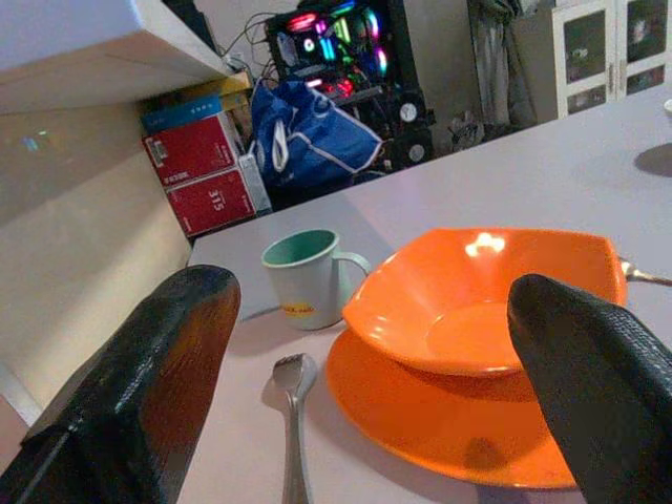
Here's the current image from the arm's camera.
In this picture, how far from the camera is the spot at pixel (332, 456)?
=> 28 centimeters.
What is the distance between the camera and the fork at pixel (294, 419)?
=> 32 centimeters.
Estimate how far from the lens the spot at pixel (114, 405) is.
=> 6 centimeters.
Please tell me the depth of the spot at pixel (43, 395) as seen from the camera.
=> 33 centimeters.
Tell me how far into the scene the spot at pixel (152, 213) sits, measured from the camera.
=> 73 centimeters.
Which is further into the scene, the spot at pixel (143, 23) or the spot at pixel (326, 337)?
=> The spot at pixel (326, 337).
Tell me the distance from the viewpoint to the spot at pixel (650, 365).
=> 6 centimeters.
